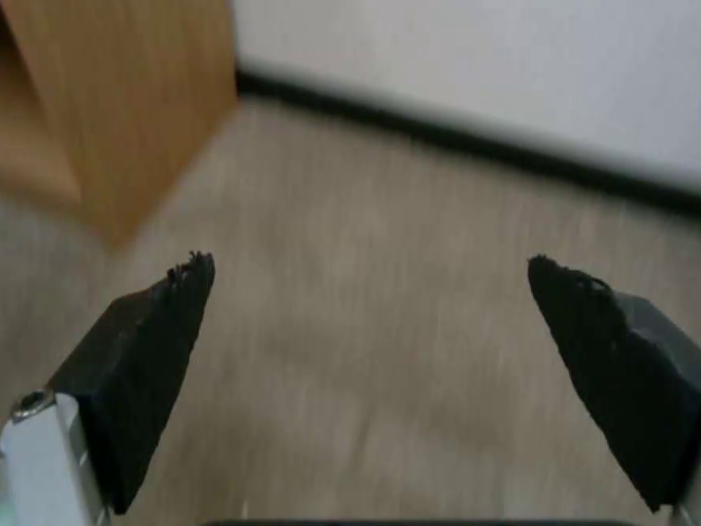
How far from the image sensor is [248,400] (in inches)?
14.88

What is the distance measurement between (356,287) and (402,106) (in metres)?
0.260

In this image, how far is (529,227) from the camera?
1.795 feet

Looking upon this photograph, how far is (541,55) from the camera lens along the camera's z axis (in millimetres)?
516

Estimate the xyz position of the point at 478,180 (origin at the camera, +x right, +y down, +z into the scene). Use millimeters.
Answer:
(194, -93, 596)

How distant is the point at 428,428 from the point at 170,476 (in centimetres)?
23.9

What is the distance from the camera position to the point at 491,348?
1.413 ft

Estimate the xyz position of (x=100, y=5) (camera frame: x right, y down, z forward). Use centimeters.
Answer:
(-26.2, -20.3, 40.0)

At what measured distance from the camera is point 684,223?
56.3 cm

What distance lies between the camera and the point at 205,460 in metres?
0.345

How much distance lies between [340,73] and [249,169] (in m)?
0.184

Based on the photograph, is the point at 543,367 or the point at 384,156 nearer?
the point at 543,367

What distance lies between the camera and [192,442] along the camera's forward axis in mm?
353

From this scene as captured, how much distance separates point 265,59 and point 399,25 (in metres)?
0.228

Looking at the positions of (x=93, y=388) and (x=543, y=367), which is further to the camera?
(x=543, y=367)

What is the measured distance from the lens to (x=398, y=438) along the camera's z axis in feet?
1.207

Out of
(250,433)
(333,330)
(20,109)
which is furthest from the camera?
(20,109)

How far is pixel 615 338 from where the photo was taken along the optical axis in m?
0.088

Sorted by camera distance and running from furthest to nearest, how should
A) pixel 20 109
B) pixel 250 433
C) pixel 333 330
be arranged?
pixel 20 109 > pixel 333 330 > pixel 250 433

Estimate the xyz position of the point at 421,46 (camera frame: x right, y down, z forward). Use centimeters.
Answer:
(10.1, -23.0, 55.6)

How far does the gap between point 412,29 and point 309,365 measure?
38.1 cm

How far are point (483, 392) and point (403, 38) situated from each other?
0.381 meters
